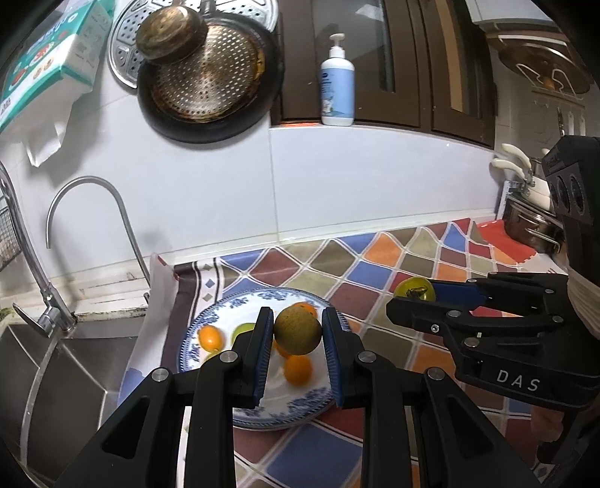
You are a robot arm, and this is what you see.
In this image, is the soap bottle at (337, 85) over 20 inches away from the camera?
No.
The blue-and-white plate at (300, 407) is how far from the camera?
7.4 inches.
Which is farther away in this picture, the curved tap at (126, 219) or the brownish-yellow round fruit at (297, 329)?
The curved tap.
